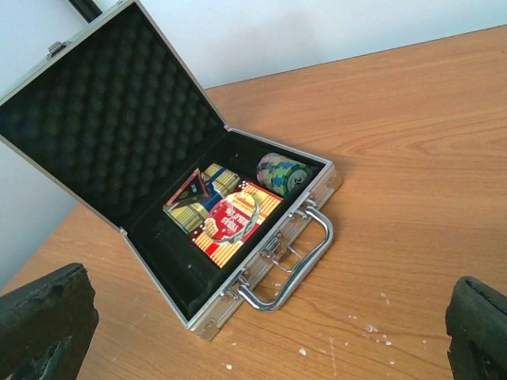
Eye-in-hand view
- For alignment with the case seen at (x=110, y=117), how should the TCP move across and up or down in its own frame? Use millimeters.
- It's 186 mm to the left and 78 mm down in the gripper's frame.
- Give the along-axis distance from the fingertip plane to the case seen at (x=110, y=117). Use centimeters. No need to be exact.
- 32 cm forward.
